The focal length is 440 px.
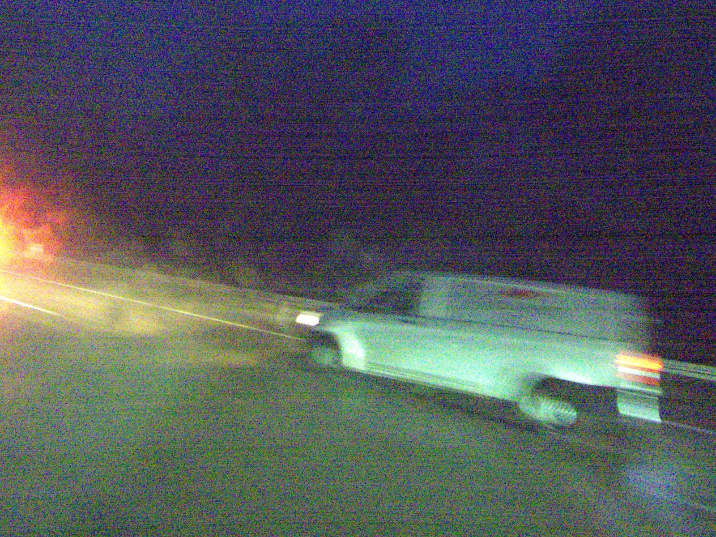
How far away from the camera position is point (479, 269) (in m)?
6.15

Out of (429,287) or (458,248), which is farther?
(458,248)

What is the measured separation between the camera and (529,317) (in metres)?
5.74

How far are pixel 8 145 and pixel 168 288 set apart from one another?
37324 mm

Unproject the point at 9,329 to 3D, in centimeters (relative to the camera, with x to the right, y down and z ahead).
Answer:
(-593, 100, 724)

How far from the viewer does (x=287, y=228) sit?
3205 centimetres

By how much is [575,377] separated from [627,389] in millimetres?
526

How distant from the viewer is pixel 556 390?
5.46 meters

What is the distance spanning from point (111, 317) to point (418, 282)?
25.3 feet

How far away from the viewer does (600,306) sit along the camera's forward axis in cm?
545

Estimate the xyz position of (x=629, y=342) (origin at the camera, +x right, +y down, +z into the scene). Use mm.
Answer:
(3131, 825, 5225)

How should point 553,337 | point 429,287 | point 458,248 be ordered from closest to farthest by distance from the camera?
point 553,337 < point 429,287 < point 458,248

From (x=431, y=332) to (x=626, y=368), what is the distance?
233cm

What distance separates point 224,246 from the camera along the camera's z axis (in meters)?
36.1

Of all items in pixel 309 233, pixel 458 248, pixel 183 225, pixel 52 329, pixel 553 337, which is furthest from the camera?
pixel 183 225

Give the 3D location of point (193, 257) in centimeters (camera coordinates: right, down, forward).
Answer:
(-1287, -87, 3399)

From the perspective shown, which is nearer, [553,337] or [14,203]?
[553,337]

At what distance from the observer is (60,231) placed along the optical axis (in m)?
41.7

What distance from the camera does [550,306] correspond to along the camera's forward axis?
568 cm

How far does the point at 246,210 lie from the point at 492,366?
3484 cm

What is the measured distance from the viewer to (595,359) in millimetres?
5301

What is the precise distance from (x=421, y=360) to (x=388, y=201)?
15483 millimetres

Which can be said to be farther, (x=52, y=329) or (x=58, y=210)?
(x=58, y=210)
